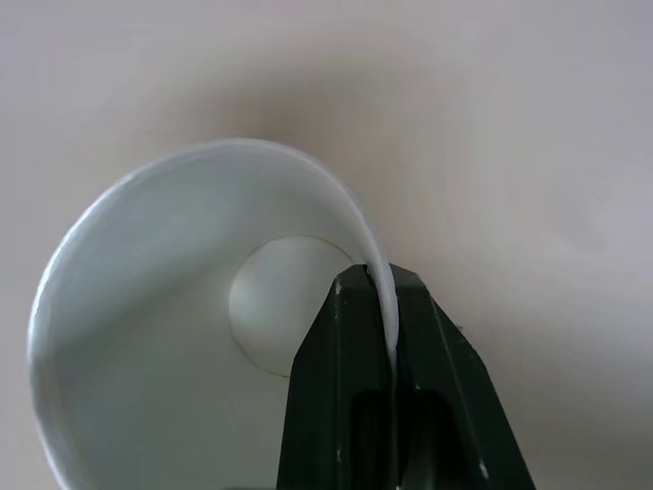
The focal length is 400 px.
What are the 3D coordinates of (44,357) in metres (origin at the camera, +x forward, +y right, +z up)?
(0.078, -0.055, -0.022)

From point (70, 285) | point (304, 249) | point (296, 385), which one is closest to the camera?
point (296, 385)

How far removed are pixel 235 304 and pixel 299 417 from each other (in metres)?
0.081

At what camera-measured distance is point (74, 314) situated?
8.2cm

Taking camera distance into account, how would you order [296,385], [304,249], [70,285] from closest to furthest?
[296,385], [70,285], [304,249]

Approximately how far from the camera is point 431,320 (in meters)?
0.068

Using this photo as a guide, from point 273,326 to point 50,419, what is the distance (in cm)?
6.8

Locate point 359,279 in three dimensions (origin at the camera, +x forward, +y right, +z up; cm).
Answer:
(7.7, 0.6, -0.6)

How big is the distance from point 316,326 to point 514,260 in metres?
0.106

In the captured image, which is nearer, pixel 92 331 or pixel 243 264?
pixel 92 331

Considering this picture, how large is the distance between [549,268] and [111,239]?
0.140 metres

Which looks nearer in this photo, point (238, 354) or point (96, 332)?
point (96, 332)

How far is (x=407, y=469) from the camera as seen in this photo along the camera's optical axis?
62 millimetres

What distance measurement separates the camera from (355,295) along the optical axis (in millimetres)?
73

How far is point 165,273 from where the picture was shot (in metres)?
0.104

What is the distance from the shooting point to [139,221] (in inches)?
3.36

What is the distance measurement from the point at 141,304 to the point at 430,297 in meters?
0.069

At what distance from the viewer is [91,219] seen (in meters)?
0.079

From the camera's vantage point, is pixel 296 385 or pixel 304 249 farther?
pixel 304 249

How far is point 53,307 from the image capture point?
0.259 feet

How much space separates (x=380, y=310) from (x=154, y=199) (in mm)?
52

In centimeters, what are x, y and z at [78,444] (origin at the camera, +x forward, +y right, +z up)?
(7.6, -4.8, -3.8)

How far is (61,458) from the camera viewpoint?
0.073 m
